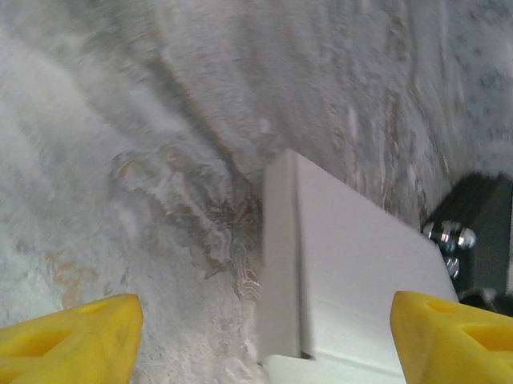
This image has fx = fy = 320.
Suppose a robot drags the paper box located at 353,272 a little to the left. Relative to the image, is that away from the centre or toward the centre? toward the centre
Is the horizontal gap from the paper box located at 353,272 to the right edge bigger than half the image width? no
